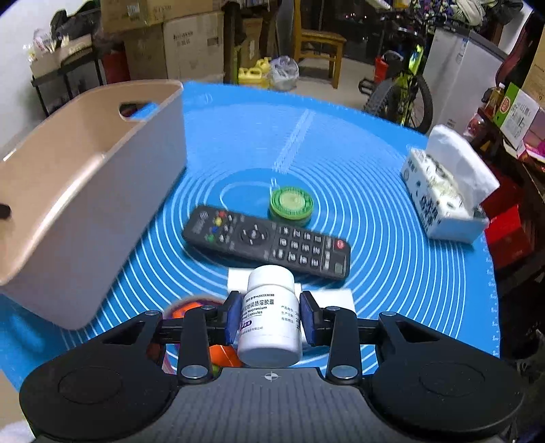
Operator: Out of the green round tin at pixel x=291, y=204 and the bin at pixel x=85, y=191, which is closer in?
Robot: the bin
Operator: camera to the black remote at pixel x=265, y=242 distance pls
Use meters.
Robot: 0.243m
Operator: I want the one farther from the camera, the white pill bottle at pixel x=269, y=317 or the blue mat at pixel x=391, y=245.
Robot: the blue mat
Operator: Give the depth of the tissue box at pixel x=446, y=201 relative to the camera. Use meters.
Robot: 0.253m
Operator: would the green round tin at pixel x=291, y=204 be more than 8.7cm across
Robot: no
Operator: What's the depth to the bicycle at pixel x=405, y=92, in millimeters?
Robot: 705mm
